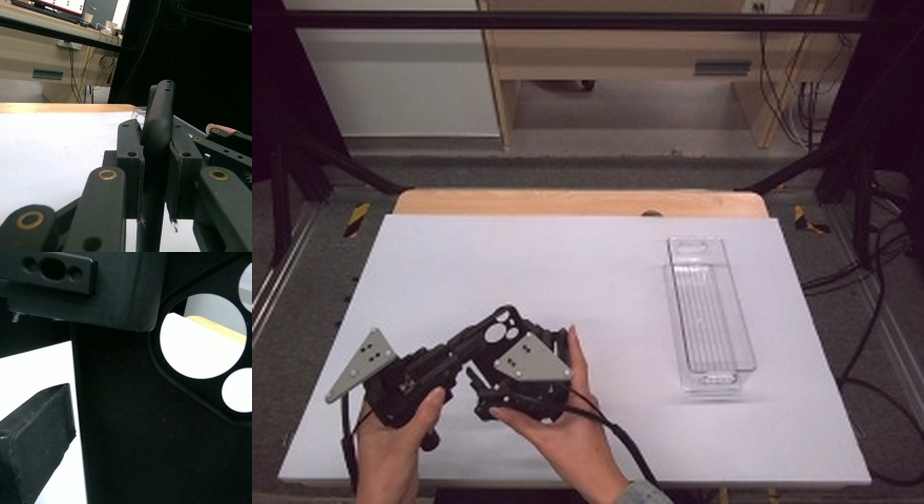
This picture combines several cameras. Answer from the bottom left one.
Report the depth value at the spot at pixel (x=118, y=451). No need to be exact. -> 9 centimetres
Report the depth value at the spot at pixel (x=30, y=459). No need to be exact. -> 8 centimetres
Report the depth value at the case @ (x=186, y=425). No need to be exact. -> 8 centimetres
